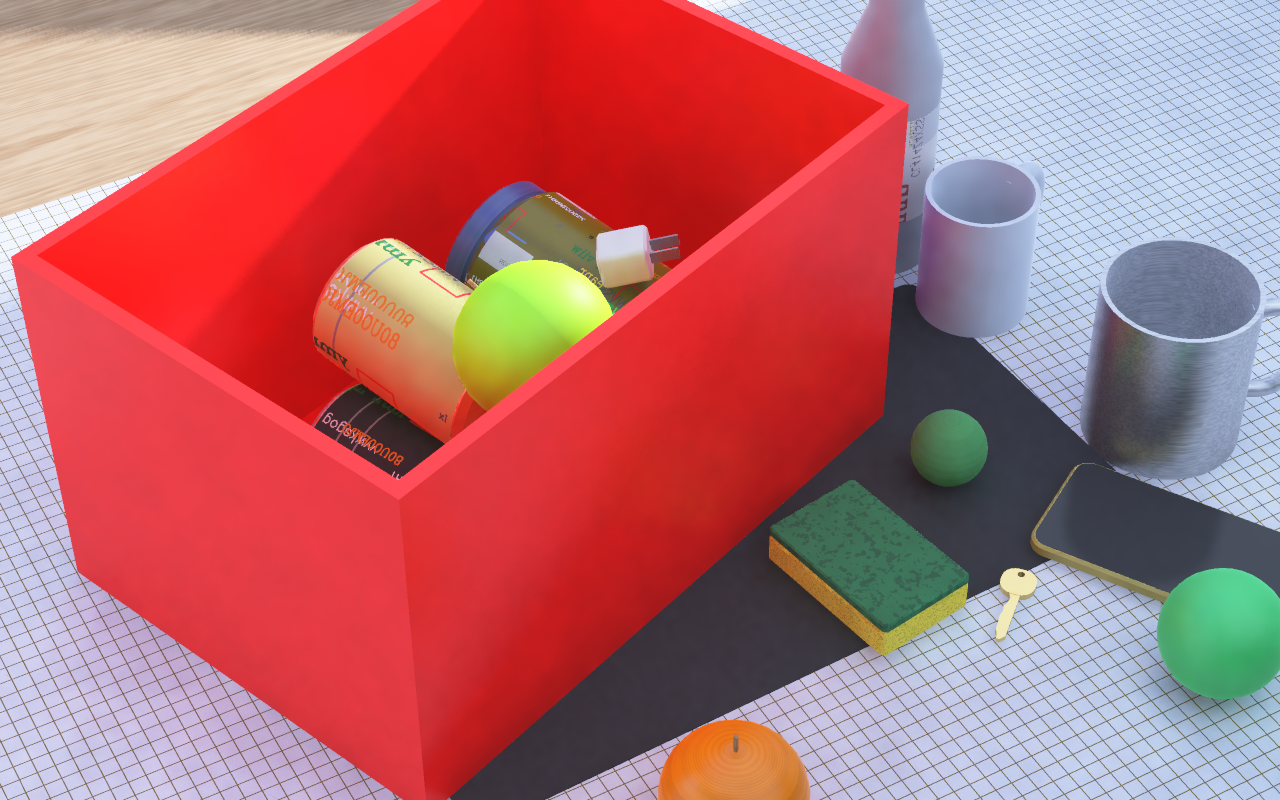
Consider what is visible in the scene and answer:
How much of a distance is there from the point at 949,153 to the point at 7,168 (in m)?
1.359

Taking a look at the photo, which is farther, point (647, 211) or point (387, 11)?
point (387, 11)

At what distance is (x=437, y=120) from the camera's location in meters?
1.482

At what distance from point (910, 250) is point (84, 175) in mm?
1365

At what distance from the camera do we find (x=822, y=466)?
4.854 feet

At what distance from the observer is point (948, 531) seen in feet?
4.737

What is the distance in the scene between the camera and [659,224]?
5.058 ft

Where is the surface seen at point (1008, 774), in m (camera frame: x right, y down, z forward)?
(0.185, 0.188, 1.319)

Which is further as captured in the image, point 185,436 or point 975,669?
point 975,669

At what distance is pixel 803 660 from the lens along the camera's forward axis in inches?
54.12

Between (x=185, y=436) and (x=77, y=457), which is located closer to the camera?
(x=185, y=436)

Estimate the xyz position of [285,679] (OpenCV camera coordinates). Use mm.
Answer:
(-178, 140, 1323)

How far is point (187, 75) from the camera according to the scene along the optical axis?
2868 millimetres

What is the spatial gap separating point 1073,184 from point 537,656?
1.811 ft

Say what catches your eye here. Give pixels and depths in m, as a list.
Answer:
- can (398, 333): 1.353 m
- ball (1221, 633): 1.312 m

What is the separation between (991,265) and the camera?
5.004 feet

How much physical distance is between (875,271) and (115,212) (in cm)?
40.5

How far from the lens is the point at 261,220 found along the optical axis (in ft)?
4.588
